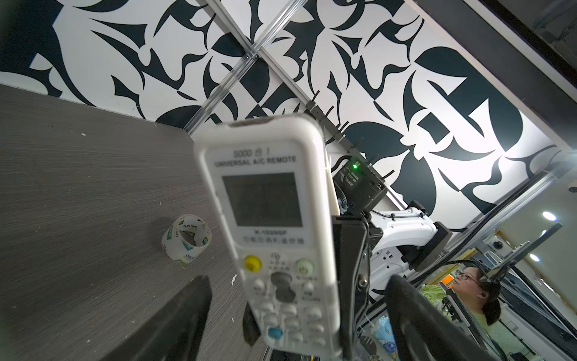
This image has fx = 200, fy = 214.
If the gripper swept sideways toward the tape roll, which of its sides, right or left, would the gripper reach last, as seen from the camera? Left.
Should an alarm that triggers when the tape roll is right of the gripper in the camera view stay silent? Yes.
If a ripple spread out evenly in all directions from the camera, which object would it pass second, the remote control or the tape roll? The tape roll.
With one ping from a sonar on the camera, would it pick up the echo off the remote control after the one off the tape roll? No.
